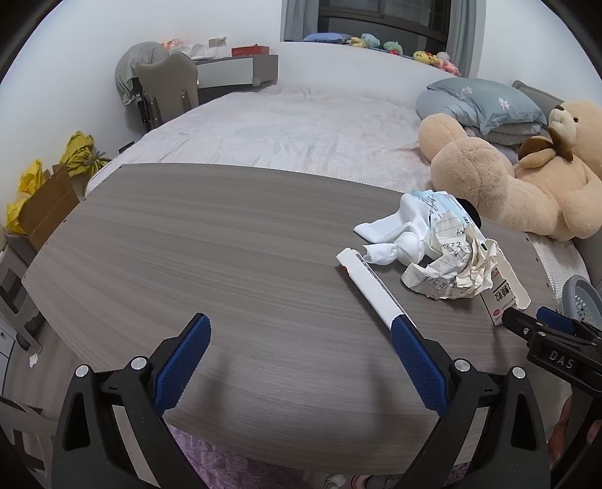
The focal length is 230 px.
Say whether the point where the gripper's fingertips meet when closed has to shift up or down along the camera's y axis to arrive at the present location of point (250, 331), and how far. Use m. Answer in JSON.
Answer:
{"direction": "down", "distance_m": 0.022}

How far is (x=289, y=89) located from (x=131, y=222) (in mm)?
1488

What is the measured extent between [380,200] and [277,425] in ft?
0.850

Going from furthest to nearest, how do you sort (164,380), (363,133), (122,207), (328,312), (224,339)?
1. (363,133)
2. (122,207)
3. (328,312)
4. (224,339)
5. (164,380)

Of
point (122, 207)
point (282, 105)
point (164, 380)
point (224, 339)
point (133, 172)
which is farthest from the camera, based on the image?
point (282, 105)

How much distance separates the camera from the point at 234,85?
112.3 centimetres

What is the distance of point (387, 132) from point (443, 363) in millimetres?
921

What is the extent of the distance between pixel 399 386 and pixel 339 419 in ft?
0.156

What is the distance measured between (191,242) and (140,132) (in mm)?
1825

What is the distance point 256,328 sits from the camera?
15.7cm

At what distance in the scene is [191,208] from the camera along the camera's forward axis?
24.5 cm

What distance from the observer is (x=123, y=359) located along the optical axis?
0.125 meters

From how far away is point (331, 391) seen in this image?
0.424 feet

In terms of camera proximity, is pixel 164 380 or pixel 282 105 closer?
pixel 164 380

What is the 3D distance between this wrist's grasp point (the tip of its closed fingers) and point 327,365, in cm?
4.6

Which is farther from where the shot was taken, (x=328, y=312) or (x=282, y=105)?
(x=282, y=105)

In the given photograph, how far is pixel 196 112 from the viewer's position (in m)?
0.870

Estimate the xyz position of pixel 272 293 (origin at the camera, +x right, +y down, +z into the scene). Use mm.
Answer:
(-22, 33, 178)

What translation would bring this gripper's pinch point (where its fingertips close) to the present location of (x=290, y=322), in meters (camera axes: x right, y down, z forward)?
(-0.008, 0.016, 0.032)

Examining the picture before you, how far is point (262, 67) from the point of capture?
1.110 m

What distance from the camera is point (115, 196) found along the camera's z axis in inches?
10.46

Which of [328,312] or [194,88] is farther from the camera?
[194,88]

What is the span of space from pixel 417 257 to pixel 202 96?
166.0 centimetres

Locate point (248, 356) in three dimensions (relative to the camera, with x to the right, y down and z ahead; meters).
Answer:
(-0.036, 0.071, 0.143)

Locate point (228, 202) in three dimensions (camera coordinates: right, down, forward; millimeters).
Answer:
(-84, -57, 252)

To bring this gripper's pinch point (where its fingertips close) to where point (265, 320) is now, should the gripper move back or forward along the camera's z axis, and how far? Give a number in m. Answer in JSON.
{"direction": "forward", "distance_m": 0.032}

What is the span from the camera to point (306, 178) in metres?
0.294
